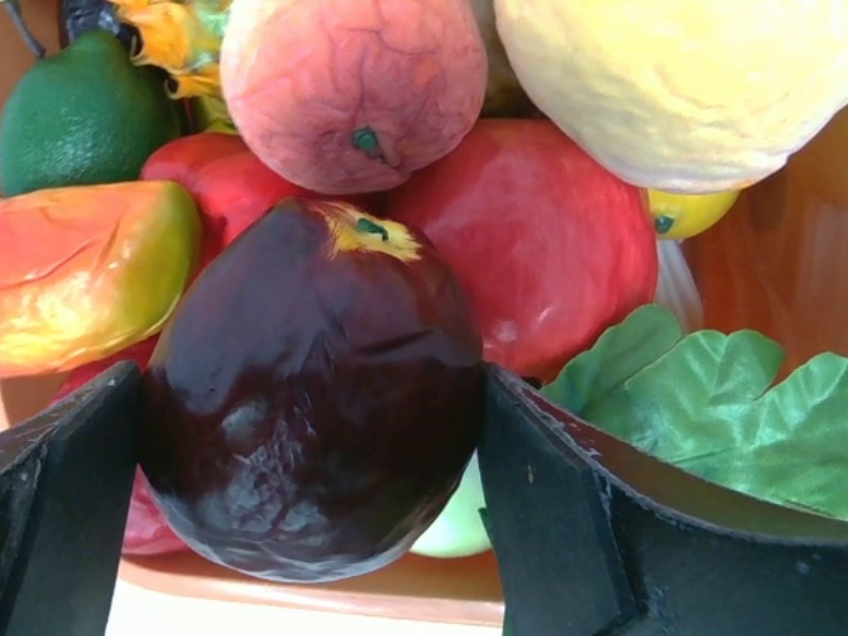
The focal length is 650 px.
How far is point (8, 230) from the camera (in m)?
0.176
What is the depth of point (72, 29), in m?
0.250
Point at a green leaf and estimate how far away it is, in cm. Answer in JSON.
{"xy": [773, 407], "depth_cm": 14.6}
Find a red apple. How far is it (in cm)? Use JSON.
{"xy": [541, 234], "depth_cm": 16.0}
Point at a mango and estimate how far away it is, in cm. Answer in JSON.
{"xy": [45, 276], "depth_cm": 17.0}
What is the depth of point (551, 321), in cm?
16.2
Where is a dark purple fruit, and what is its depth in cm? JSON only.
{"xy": [315, 384], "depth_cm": 10.8}
